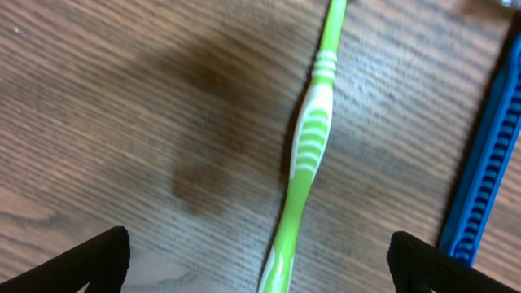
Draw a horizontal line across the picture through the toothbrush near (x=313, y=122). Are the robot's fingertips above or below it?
below
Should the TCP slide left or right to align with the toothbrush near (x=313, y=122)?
right
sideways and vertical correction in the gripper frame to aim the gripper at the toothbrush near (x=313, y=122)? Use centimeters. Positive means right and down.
2.1, -3.6
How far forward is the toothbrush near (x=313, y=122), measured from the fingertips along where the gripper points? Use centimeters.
2.6
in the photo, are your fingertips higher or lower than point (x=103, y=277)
higher
